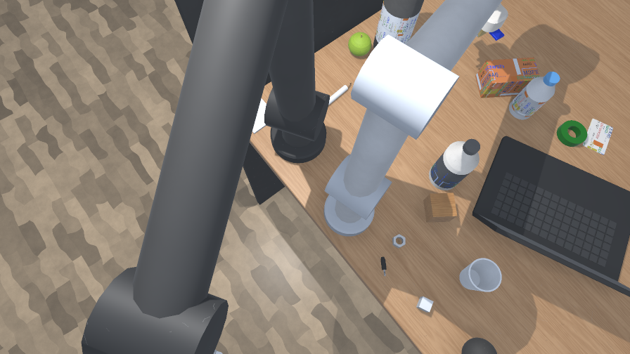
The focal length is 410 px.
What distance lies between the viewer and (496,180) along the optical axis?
3.115 feet

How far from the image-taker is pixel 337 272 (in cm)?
172.0

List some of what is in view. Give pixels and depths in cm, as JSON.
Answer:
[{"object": "cube", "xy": [425, 304], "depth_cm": 84.3}, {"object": "block", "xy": [439, 207], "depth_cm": 88.2}, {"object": "bottle", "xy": [534, 95], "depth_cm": 92.8}]

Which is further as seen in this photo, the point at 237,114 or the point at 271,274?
the point at 271,274

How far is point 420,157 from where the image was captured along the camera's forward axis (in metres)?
0.978

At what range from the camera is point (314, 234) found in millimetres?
1772

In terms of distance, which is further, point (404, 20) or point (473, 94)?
point (473, 94)

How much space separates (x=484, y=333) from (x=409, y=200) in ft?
1.047

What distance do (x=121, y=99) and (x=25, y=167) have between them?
518 mm

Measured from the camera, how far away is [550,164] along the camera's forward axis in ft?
3.169

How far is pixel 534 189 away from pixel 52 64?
7.220ft

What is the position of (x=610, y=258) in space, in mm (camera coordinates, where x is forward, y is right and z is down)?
(895, 651, 179)

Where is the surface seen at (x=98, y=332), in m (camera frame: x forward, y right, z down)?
(0.391, -0.209, 0.150)

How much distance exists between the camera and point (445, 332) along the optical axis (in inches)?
33.36

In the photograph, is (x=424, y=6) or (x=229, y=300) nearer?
(x=424, y=6)

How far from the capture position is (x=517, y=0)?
1.144 m

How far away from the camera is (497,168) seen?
95.9 cm

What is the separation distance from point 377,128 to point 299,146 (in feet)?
1.446
